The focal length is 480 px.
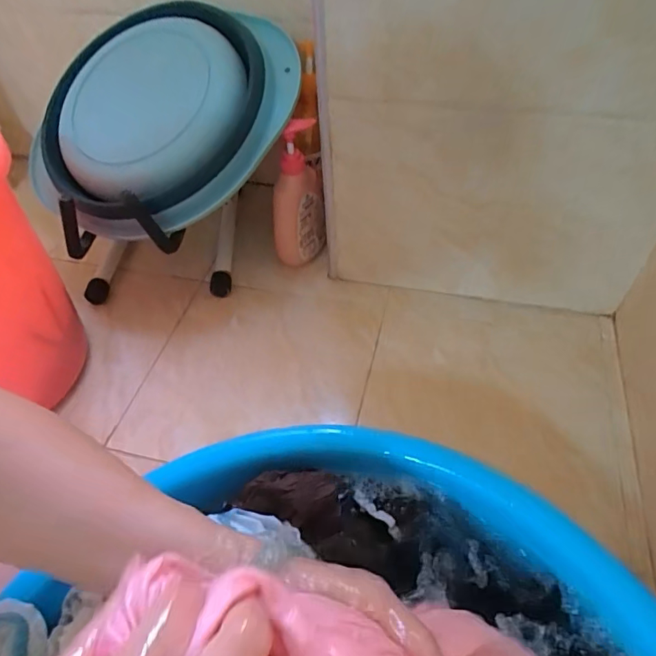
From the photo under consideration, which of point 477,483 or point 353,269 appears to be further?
point 353,269

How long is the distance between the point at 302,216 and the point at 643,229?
17.60 inches

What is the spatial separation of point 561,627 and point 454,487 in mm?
110

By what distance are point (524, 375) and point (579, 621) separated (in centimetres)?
34.8

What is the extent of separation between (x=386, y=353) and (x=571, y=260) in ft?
0.90

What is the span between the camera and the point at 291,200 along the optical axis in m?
0.70

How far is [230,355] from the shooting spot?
67.2cm

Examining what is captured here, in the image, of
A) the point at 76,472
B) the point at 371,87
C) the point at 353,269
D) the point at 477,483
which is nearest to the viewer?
the point at 76,472

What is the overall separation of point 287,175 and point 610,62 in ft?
1.30

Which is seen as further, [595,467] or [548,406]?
[548,406]

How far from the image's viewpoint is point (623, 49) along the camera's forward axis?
43.6cm

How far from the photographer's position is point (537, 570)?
34.7cm

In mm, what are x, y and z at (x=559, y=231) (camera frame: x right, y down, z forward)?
(294, -122, 609)

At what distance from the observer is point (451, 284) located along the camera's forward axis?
70.9 cm

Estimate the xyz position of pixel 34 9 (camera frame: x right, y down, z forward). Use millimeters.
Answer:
(-488, -528, 794)

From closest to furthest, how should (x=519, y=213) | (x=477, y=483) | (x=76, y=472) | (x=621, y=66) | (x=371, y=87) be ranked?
(x=76, y=472)
(x=477, y=483)
(x=621, y=66)
(x=371, y=87)
(x=519, y=213)

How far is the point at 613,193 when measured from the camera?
21.83 inches

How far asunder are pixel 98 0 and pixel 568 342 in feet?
2.90

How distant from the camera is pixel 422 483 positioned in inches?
15.08

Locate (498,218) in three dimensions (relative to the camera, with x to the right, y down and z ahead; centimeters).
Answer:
(21.8, -14.0, 61.1)

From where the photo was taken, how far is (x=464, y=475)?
0.38 metres

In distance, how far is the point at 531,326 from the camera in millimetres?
678
